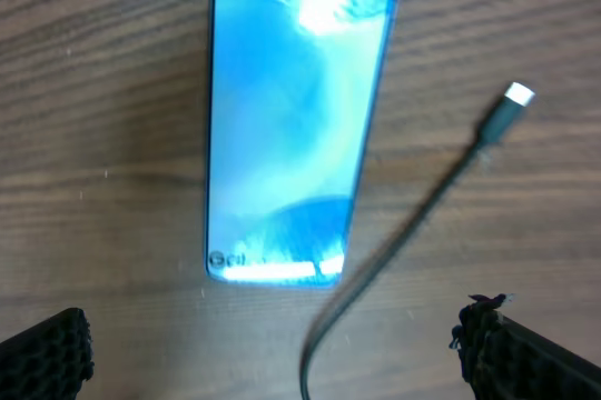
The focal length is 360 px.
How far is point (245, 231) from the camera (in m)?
0.190
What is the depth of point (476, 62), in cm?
16.5
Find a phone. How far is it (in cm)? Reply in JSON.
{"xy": [297, 55], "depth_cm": 15.5}
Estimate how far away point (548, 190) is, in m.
0.192
